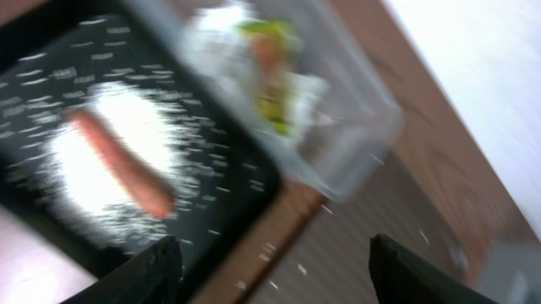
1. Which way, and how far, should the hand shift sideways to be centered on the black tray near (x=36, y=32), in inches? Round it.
Roughly 8 in left.
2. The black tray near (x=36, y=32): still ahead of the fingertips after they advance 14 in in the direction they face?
No
